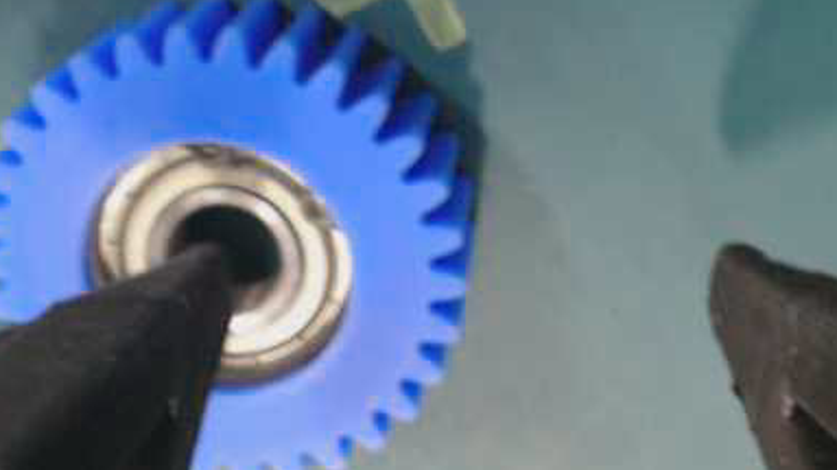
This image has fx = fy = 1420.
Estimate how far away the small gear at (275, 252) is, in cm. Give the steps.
Physical span ≈ 6.1 cm
Edge pixels: (54, 71), (434, 383)
Span in the image = √((434 − 54)² + (383 − 71)²) = 492 px
Depth = focal length × physical span ÷ span in the image = 1420 × 6.1 ÷ 492 = 17.6 cm
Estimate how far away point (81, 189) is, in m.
0.175
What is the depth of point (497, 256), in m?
0.192
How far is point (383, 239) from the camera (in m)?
0.173
